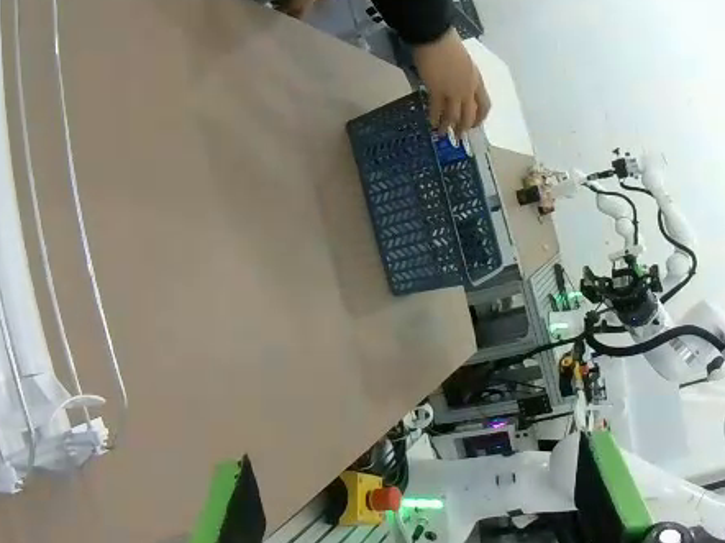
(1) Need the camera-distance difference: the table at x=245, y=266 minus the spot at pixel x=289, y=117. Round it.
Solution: -6 inches.
